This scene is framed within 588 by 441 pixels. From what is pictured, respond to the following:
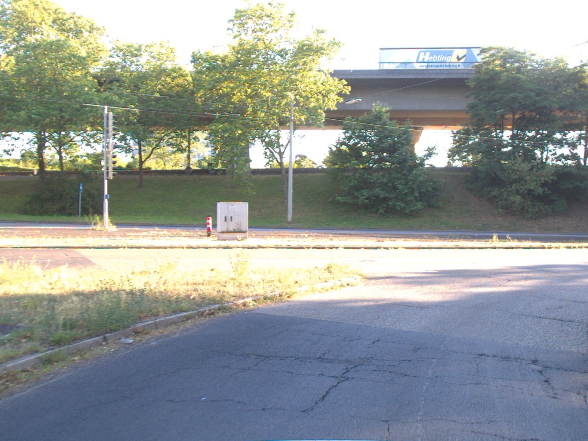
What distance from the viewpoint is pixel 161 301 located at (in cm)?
877

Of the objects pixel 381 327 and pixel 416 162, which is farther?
pixel 416 162

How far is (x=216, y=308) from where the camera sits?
9.10 metres

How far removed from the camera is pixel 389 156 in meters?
52.7

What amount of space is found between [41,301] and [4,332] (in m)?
1.96

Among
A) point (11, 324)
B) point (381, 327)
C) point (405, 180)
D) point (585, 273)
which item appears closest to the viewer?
point (11, 324)

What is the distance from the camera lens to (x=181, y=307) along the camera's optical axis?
8683mm

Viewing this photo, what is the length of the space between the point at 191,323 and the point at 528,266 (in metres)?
13.9

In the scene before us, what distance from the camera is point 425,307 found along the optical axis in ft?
34.5

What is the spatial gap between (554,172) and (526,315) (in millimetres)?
47215

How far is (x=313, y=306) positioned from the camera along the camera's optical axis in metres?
10.1

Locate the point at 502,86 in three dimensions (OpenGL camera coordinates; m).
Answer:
(18.51, 11.34, -53.35)

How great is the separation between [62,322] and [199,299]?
8.95 ft

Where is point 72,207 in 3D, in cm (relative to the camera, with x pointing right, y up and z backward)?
(-1664, 91, -4555)

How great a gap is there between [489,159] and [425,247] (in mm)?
31639

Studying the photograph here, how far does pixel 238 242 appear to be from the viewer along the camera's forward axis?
881 inches

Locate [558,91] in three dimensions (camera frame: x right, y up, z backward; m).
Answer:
(23.42, 10.95, -53.16)

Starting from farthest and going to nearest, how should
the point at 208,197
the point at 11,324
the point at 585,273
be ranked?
1. the point at 208,197
2. the point at 585,273
3. the point at 11,324

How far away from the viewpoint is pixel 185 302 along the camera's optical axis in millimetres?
9017

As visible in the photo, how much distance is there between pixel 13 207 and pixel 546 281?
1727 inches

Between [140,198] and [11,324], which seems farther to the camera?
[140,198]

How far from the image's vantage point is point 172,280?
36.6 feet

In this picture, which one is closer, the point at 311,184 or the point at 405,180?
the point at 405,180
